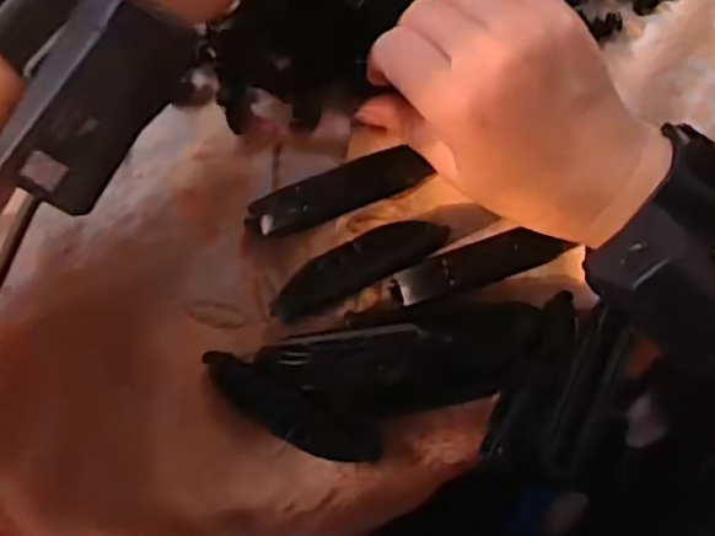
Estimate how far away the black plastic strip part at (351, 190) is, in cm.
32.7
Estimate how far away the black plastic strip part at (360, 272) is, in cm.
31.9
